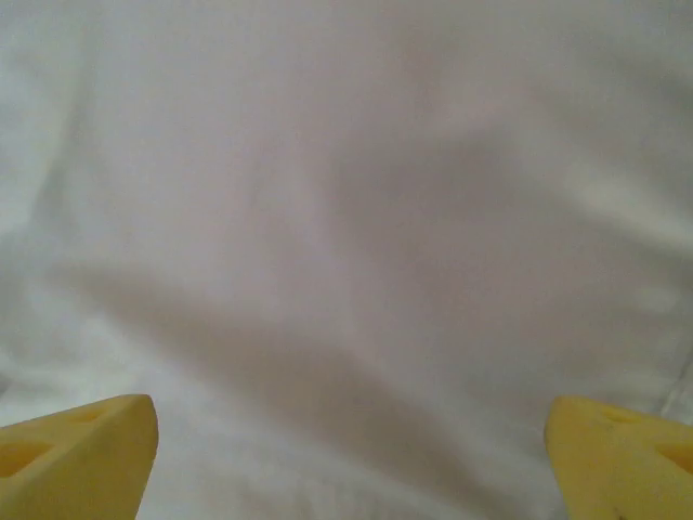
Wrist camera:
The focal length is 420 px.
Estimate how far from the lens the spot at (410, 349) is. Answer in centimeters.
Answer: 16.2cm
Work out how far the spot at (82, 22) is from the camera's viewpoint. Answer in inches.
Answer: 7.5in
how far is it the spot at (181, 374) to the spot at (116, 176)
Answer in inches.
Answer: 4.0in
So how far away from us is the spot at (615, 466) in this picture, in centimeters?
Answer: 7.1cm
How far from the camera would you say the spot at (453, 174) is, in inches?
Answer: 5.7in
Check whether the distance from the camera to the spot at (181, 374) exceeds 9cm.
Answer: yes
